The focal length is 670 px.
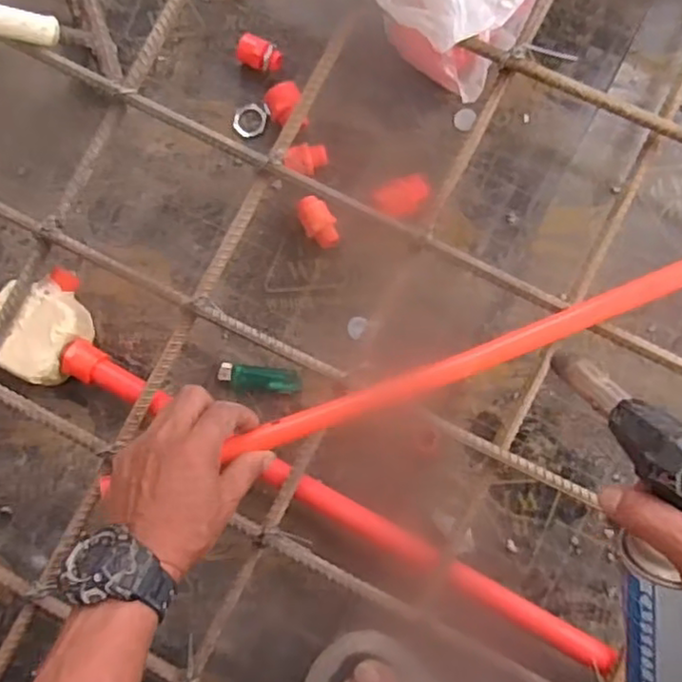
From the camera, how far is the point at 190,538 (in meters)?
0.443

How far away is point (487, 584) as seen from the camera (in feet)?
1.890

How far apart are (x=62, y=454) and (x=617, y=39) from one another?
671mm

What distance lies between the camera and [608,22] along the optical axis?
65.7cm

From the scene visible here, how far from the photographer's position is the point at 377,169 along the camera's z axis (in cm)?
66.5

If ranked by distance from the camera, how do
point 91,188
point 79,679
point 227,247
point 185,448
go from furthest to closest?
point 91,188, point 227,247, point 185,448, point 79,679

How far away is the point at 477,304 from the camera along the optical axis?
64.0 cm

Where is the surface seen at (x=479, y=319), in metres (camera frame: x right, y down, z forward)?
(0.131, -0.021, 0.640)

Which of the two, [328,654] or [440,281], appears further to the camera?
[440,281]

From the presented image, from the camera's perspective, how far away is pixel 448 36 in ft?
1.818

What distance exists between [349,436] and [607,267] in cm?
29.1

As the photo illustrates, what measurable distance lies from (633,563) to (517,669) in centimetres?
20.0

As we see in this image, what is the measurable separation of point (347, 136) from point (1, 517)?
50.9 cm

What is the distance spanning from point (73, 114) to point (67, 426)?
1.052ft

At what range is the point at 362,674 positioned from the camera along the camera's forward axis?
0.537 m

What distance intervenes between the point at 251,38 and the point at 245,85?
0.045 meters

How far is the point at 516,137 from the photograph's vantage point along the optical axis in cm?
65.2

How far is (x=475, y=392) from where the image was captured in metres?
0.638

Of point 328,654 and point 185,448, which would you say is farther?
point 328,654

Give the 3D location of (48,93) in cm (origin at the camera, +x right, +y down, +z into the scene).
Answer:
(-29.2, -24.6, 65.8)

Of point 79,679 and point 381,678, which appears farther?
point 381,678

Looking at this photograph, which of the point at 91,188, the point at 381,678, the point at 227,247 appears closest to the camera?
the point at 381,678

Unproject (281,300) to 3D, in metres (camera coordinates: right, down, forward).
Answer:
(-0.060, -0.040, 0.652)
